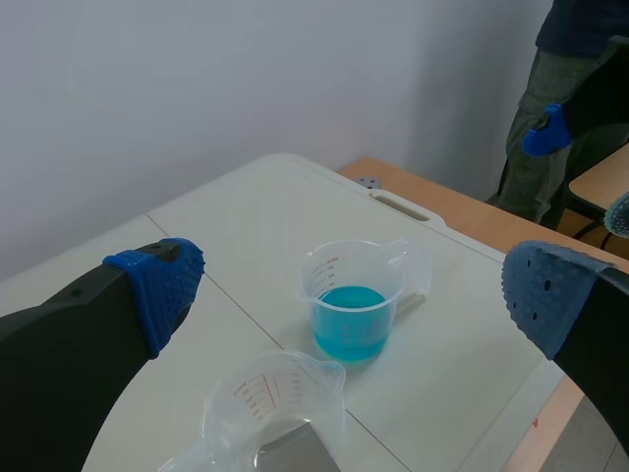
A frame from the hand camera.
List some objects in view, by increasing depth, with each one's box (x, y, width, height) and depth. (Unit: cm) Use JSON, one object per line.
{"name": "clear plastic measuring cup", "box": [159, 351, 187, 121], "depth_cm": 32.5}
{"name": "blue liquid", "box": [313, 286, 78, 75], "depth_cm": 34.1}
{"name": "white plastic board", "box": [149, 154, 412, 318], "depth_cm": 34.5}
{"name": "clear plastic measuring cup", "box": [300, 239, 131, 121], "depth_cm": 40.4}

